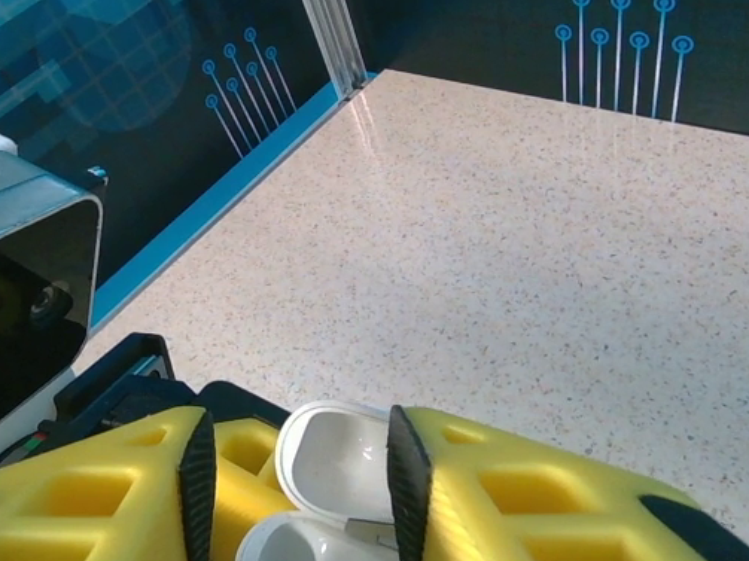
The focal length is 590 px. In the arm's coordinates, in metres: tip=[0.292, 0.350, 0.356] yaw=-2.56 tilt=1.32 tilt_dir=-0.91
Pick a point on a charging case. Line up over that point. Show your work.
Charging case: at (331, 444)
Spot straight below the gripper: (341, 495)
Gap right in the picture ~ 0.000 m
Gap up in the picture ~ 0.009 m
Picture right, in the arm's axes = (cos(yaw), sin(yaw)) = (cos(-2.56), sin(-2.56)) = (-0.836, -0.549)
Picture up, in the arm's axes = (-sin(yaw), cos(yaw)) = (0.549, -0.836)
Move = gap right * picture right + gap up * picture up = 0.000 * (-0.836, -0.549) + 0.009 * (0.549, -0.836) = (0.005, -0.008) m
New position = tip + move = (0.292, 0.350) + (0.005, -0.008) = (0.297, 0.342) m
Length of the move = sqrt(0.005**2 + (-0.008)**2) = 0.009 m
Lined up before moving (within 0.02 m)? 0.009 < 0.02, so yes
